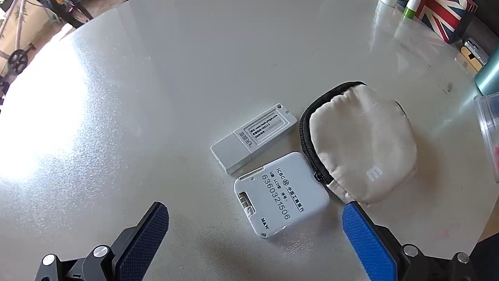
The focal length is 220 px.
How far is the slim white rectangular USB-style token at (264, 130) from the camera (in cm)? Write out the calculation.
True span ≈ 5.7 cm
Opposite edges: (218, 161), (291, 113)
Apparent span = √((291 − 218)² + (161 − 113)²) = 87 px
Distance = focal length × true span ÷ apparent span = 220 × 5.7 ÷ 87 = 14.4 cm
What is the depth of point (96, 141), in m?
0.145
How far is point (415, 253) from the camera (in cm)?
6.0
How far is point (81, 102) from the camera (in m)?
0.165
